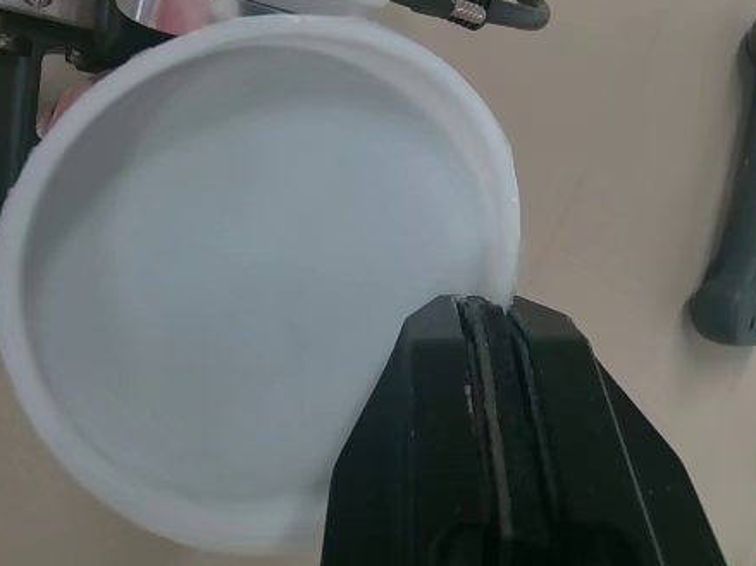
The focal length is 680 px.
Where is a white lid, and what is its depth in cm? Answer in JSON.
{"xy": [224, 233], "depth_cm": 9.9}
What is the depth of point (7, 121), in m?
0.155
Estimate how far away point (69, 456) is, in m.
0.083
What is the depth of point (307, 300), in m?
0.103
